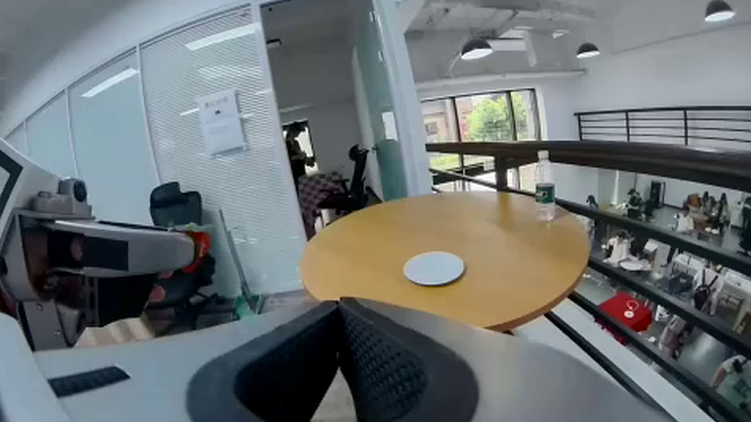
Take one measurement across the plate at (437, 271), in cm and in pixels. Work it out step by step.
Physical span ~ 15.3 cm
Opposite edges: (403, 269), (464, 269)
Apparent span = 464 - 403 = 61 px
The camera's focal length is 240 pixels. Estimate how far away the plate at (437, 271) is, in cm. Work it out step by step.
Distance from the camera = focal length * physical span / apparent span = 240 * 15.3 / 61 = 60.2 cm
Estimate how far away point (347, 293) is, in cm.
56.2
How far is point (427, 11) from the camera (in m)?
3.67
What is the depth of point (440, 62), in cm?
435.6
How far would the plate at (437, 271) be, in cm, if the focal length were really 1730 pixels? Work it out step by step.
Distance from the camera = focal length * physical span / apparent span = 1730 * 15.3 / 61 = 433.9 cm
